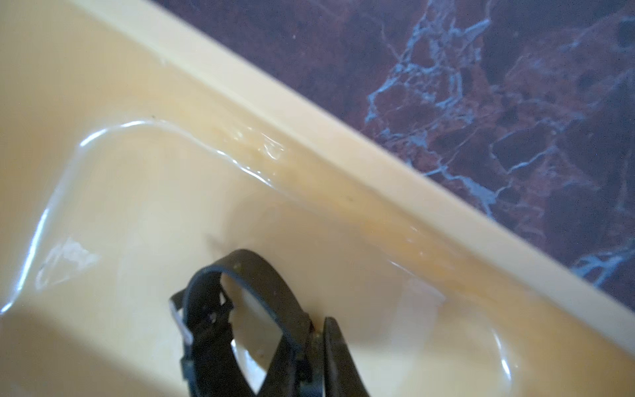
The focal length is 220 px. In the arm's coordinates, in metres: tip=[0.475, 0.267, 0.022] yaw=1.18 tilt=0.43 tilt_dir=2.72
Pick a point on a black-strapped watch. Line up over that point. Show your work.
Black-strapped watch: at (312, 368)
Spot straight below the gripper: (311, 327)
Offset right in the image: about 0.001 m
Offset up in the image: about -0.002 m
Image right, in the arm's axes = (cos(yaw), sin(yaw)) = (cos(1.18), sin(1.18)) = (0.381, 0.925)
Image up, in the arm's axes = (-sin(yaw), cos(yaw)) = (-0.925, 0.381)
Move = offset right * image right + offset up * image up = 0.001 * (0.381, 0.925) + (-0.002) * (-0.925, 0.381) = (0.002, 0.000) m
Goal = tip + move = (0.475, 0.267) + (0.002, 0.000) = (0.477, 0.267) m
Length of the move = sqrt(0.002^2 + 0.000^2) = 0.002 m
Lined up before the move (within 0.02 m)? 0.002 < 0.02, so yes
